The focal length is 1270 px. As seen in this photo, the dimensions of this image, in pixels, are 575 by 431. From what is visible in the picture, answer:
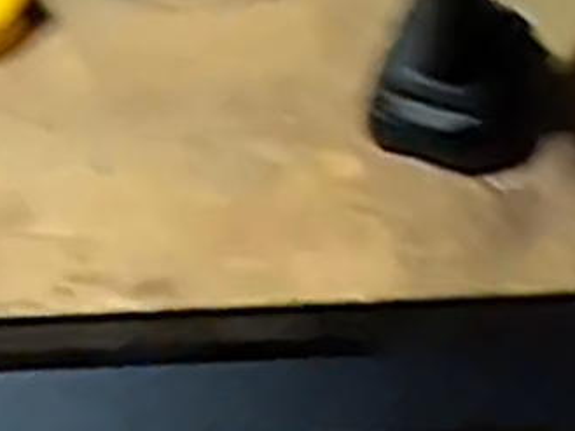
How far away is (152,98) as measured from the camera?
67.0 centimetres

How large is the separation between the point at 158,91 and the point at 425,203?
0.153m

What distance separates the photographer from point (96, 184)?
2.123 feet

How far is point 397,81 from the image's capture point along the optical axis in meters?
0.604

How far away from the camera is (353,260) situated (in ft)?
2.021

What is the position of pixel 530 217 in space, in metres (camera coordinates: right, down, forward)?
(0.122, 0.001, 0.633)

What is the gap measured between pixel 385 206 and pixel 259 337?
0.090m

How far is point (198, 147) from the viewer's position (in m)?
0.654

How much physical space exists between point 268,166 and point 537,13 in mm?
174

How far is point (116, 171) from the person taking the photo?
650mm

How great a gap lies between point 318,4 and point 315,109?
0.068 m

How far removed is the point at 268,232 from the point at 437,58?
0.121 meters

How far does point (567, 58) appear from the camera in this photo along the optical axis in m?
0.683

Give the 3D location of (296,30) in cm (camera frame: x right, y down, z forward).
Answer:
(0.4, -10.0, 68.6)

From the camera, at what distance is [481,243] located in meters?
0.629

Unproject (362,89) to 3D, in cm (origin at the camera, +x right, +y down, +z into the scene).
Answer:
(3.9, -6.5, 65.5)

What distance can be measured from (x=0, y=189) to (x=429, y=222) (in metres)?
0.214

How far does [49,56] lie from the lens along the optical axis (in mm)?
680
